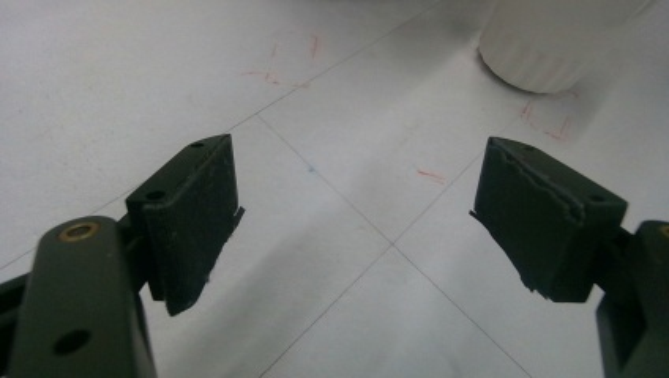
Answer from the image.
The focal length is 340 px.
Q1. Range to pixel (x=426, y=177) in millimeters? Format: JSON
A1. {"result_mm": 167}

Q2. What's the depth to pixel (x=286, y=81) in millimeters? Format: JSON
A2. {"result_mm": 186}

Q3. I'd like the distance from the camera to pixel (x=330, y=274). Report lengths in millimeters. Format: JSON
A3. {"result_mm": 138}

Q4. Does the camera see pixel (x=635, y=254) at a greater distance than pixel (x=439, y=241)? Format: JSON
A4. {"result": false}

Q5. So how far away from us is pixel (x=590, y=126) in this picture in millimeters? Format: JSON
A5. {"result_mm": 194}

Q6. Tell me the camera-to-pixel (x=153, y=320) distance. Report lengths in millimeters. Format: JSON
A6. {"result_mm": 122}

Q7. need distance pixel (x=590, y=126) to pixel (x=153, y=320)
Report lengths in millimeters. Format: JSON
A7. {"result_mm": 238}

